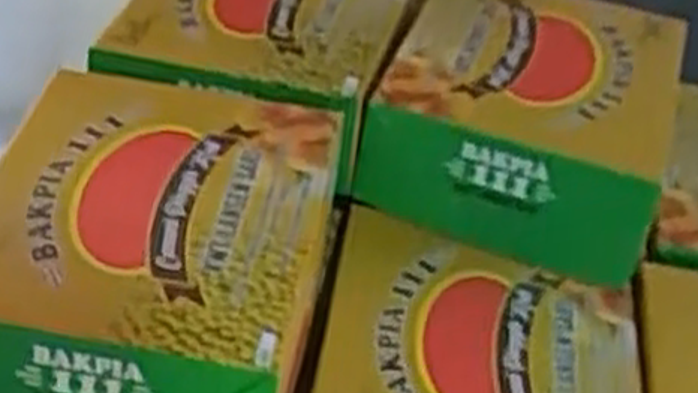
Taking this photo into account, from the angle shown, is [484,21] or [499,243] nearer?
[499,243]

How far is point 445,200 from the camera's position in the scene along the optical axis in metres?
0.501

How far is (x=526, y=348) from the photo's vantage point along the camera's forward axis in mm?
455

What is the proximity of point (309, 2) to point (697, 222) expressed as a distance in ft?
0.682

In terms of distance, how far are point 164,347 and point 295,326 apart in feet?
0.158

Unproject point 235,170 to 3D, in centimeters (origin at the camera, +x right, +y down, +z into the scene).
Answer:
(-4.3, -1.0, 43.9)

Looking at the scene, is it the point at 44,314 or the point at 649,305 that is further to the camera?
the point at 649,305

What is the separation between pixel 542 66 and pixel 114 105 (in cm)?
19.2

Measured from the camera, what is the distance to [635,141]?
510 millimetres

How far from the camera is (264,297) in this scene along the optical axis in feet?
1.294

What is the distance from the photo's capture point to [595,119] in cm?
50.8

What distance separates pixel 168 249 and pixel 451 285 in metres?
0.134

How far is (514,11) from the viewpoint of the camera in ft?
1.832

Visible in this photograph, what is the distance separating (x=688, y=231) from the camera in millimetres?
538

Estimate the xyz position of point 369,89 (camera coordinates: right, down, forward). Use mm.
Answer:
(8, -45, 496)

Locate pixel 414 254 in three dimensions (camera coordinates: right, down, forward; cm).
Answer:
(2.8, 2.4, 49.5)

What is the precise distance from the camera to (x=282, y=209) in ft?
1.420

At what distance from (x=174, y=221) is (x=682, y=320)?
0.214 meters

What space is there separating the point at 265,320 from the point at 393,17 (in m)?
0.214

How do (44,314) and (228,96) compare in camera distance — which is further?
(228,96)

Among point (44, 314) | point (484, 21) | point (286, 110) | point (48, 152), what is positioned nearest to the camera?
point (44, 314)

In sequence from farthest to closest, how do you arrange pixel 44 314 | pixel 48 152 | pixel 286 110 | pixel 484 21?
pixel 484 21 → pixel 286 110 → pixel 48 152 → pixel 44 314

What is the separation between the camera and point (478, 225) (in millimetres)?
499
